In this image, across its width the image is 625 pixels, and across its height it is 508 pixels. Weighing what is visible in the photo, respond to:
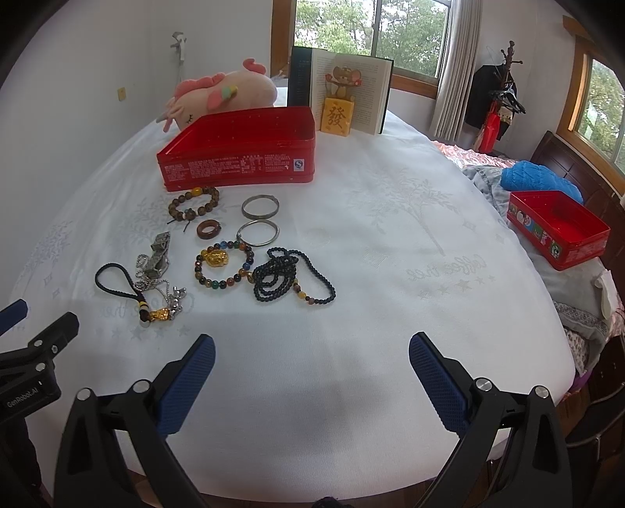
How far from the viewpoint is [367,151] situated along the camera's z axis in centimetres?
44.1

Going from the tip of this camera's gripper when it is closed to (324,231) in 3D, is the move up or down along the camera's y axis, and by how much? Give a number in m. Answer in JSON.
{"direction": "up", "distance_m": 0.077}

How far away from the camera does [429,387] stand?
83 millimetres

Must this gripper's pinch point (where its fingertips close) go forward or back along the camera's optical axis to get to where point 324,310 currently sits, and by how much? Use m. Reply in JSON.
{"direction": "forward", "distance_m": 0.078}

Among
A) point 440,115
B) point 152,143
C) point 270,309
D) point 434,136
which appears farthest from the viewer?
point 434,136

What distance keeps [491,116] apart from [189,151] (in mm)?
2524

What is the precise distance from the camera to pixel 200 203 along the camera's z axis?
308mm

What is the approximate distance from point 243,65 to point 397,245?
60.4 centimetres

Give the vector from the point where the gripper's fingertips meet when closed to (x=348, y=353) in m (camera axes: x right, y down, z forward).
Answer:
(0.028, 0.033, 0.053)

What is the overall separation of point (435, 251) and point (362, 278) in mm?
108

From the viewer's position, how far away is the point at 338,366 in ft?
0.574

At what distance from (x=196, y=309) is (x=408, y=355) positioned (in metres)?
0.192

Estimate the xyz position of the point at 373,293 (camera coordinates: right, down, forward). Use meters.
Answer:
(0.058, 0.026, 0.219)

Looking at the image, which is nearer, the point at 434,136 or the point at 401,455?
the point at 401,455

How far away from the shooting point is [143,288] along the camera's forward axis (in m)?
0.212

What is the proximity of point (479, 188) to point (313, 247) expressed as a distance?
0.785 metres

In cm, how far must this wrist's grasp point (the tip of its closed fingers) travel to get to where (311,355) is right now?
6.1

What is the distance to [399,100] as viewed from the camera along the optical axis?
5.367 feet

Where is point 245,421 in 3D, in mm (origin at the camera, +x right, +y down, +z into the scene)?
(-49, 113, 144)

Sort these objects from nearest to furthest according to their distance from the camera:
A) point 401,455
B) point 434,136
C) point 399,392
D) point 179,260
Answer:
point 401,455 < point 399,392 < point 179,260 < point 434,136

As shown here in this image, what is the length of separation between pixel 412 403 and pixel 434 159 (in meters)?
0.499

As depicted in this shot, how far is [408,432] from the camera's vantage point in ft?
0.454

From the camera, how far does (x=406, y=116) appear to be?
1757mm

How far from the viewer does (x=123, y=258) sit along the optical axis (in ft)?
0.789

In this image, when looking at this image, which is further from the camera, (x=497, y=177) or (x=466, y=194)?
(x=497, y=177)

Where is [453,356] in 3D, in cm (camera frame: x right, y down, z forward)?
(12.7, 8.1, 17.8)

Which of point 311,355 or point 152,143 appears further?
point 152,143
